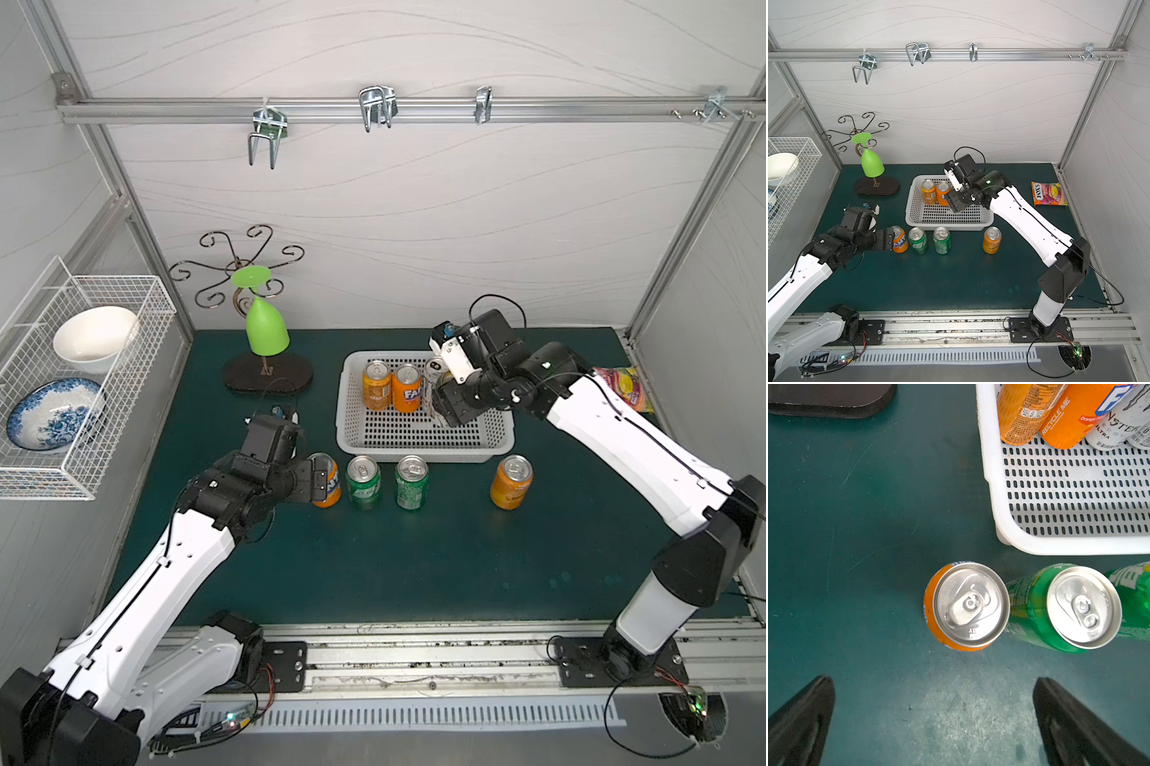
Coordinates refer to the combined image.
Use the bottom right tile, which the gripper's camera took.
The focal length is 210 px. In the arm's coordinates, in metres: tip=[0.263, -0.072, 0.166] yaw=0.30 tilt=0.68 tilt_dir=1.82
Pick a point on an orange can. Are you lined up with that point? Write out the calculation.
Orange can: pixel (966, 605)
Spot straight below the gripper: (928, 646)
Offset right in the image ≈ 0.024 m
Offset up in the image ≈ 0.038 m
Image right, in the arm's axes = (cos(yaw), sin(yaw)) = (cos(0.30), sin(0.30)) = (0.955, 0.296)
Image up, in the arm's axes = (-sin(yaw), cos(yaw)) = (-0.296, 0.955)
Move = offset right × image right + offset up × image up = 0.024 × (0.955, 0.296) + 0.038 × (-0.296, 0.955) = (0.012, 0.043) m
Target = tip + move = (0.263, -0.072) + (0.012, 0.043) = (0.275, -0.029) m
Distance to move = √(0.012² + 0.043²) = 0.045 m
Lined up (within 0.02 m)? 0.045 ≥ 0.02, so no
